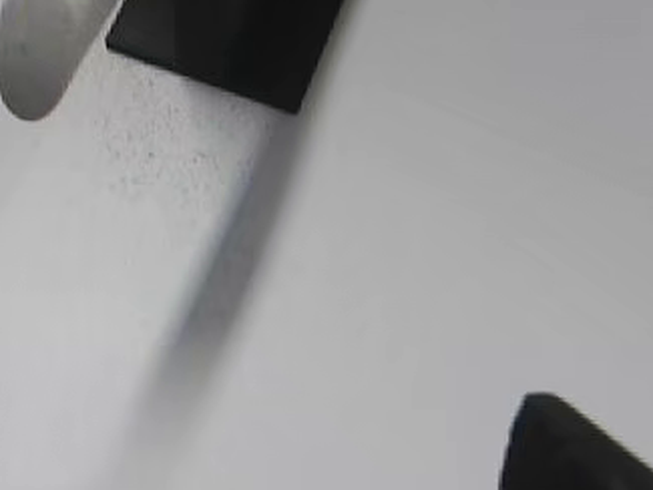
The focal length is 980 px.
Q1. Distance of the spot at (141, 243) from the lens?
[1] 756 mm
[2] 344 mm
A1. 2

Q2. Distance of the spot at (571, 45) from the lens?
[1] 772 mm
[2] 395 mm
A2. 2

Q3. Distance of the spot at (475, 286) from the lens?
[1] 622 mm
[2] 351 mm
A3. 2

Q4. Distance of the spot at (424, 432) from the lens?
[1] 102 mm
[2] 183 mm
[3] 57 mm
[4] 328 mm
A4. 4

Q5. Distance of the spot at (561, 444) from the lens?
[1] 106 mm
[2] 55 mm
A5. 1

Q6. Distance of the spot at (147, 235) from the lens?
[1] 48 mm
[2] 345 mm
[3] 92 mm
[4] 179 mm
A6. 2

